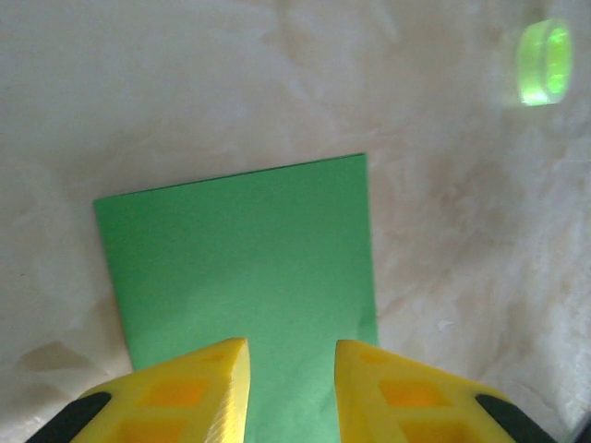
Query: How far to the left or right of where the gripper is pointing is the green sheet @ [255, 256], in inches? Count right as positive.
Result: -0.5
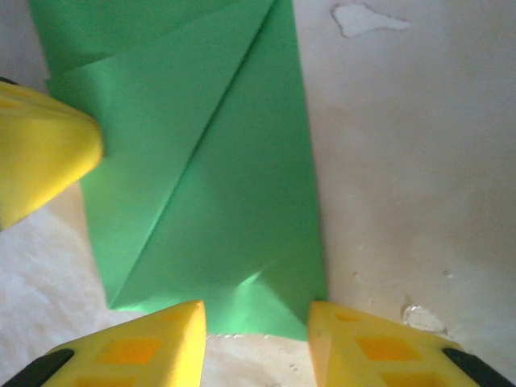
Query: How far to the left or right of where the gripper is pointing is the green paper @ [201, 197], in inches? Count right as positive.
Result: -0.7
